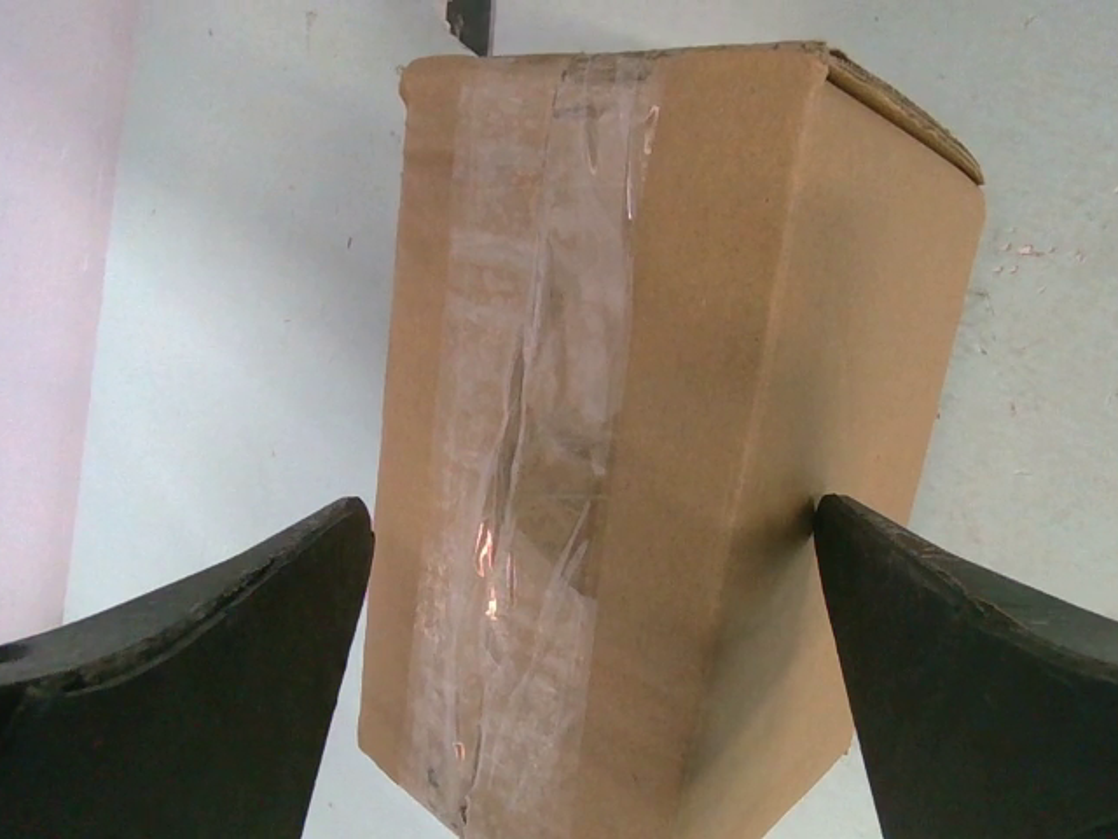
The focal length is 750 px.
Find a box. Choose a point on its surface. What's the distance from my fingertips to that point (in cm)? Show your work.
Where the fingertips would meet: pixel (592, 511), depth ≈ 14.9 cm
Box: pixel (694, 214), depth ≈ 11.9 cm
Forward = object depth - fingertip depth = 11.9 - 14.9 = -3.0 cm
Right of the fingertips ≈ 1.7 cm
Down from the fingertips ≈ -5.0 cm
Straight-line distance = √(forward² + right² + down²) = √((-3.0)² + 1.7² + (-5.0)²) = 6.1 cm
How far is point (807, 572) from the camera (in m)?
0.150
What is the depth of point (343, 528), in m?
0.132
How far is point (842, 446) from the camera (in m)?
0.151
